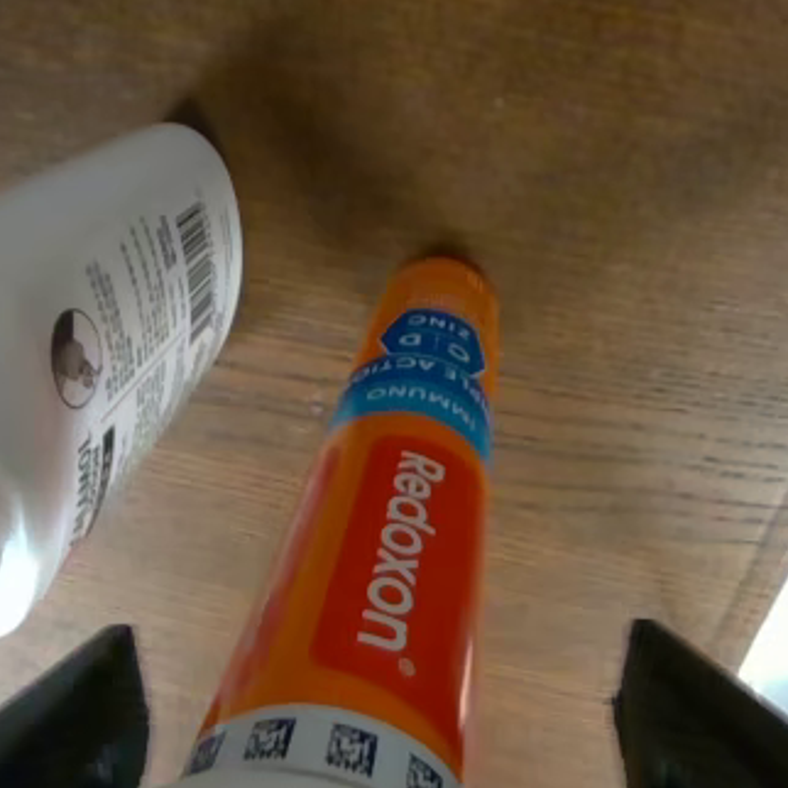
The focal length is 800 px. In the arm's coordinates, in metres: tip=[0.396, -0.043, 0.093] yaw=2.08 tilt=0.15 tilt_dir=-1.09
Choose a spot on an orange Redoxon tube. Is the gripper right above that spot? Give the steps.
Orange Redoxon tube: at (341, 708)
Spot straight below the gripper: (453, 339)
Gap right in the picture ≈ 0.000 m
Gap up in the picture ≈ 0.015 m (as if seen from straight overhead; perspective puts the point's pixel below the landing spot)
Picture right, in the arm's axes = (cos(yaw), sin(yaw)) = (cos(2.08), sin(2.08)) = (-0.487, 0.873)
Picture up, in the arm's axes = (-sin(yaw), cos(yaw)) = (-0.873, -0.487)
Move = gap right · picture right + gap up · picture up = 0.000 · (-0.487, 0.873) + 0.015 · (-0.873, -0.487) = (-0.013, -0.007) m
New position = tip + move = (0.396, -0.043) + (-0.013, -0.007) = (0.383, -0.050) m
Distance to move = √((-0.013)² + (-0.007)²) = 0.015 m
Lined up (within 0.02 m)? 0.015 < 0.02, so yes
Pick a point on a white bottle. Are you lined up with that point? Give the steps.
White bottle: at (13, 336)
Spot straight below the gripper: (453, 339)
Gap right in the picture ≈ -0.049 m
Gap up in the picture ≈ 0.034 m
Picture right, in the arm's axes = (cos(yaw), sin(yaw)) = (cos(2.08), sin(2.08)) = (-0.487, 0.873)
Picture up, in the arm's axes = (-sin(yaw), cos(yaw)) = (-0.873, -0.487)
Move = gap right · picture right + gap up · picture up = -0.049 · (-0.487, 0.873) + 0.034 · (-0.873, -0.487) = (-0.006, -0.059) m
New position = tip + move = (0.396, -0.043) + (-0.006, -0.059) = (0.390, -0.102) m
Distance to move = √((-0.006)² + (-0.059)²) = 0.059 m
Lined up (within 0.02 m)? 0.059 ≥ 0.02, so no
